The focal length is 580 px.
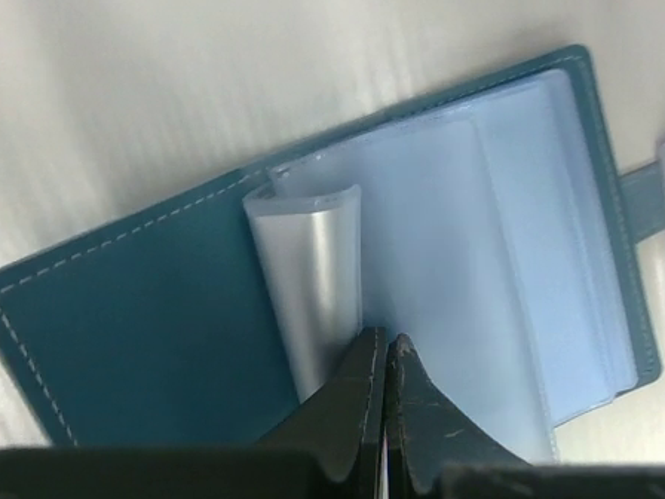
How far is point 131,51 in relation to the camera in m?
0.133

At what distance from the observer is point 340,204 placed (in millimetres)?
130

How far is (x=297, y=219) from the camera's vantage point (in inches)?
4.96

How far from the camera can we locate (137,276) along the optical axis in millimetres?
136

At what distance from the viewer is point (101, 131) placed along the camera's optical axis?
135 millimetres

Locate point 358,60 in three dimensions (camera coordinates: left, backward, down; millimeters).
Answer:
(-7, -144, -46)

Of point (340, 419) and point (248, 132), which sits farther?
point (248, 132)

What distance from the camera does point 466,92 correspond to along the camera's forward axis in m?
0.150

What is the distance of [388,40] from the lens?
0.145 metres

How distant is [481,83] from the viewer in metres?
0.150

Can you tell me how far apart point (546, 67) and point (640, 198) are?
51 mm

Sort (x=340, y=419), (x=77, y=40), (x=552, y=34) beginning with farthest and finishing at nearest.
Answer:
1. (x=552, y=34)
2. (x=77, y=40)
3. (x=340, y=419)

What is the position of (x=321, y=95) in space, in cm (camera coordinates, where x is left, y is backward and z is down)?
(0.2, -14.4, -3.7)

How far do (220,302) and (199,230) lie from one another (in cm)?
1.7

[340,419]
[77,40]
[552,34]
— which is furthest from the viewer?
[552,34]

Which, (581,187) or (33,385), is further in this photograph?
(581,187)

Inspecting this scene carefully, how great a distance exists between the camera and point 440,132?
145 millimetres

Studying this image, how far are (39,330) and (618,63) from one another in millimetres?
165

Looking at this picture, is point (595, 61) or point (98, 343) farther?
point (595, 61)

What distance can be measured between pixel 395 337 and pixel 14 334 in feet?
0.292

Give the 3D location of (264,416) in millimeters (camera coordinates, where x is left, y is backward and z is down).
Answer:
(17, -146, 42)

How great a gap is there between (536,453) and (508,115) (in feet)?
0.324
